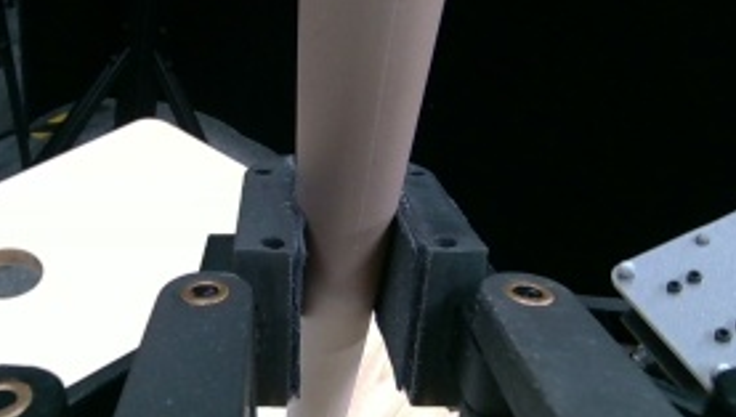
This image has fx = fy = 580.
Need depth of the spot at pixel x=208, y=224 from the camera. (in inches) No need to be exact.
20 inches

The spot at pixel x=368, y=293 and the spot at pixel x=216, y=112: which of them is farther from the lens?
The spot at pixel x=216, y=112

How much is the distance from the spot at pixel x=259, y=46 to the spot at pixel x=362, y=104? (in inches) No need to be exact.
55 inches

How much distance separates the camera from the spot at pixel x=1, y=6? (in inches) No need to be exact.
42 inches

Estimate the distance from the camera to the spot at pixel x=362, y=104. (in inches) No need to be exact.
3 inches

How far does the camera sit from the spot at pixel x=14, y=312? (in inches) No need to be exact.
14 inches

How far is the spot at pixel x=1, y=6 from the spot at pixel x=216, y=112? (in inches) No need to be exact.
24 inches

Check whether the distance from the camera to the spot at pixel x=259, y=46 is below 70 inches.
Yes

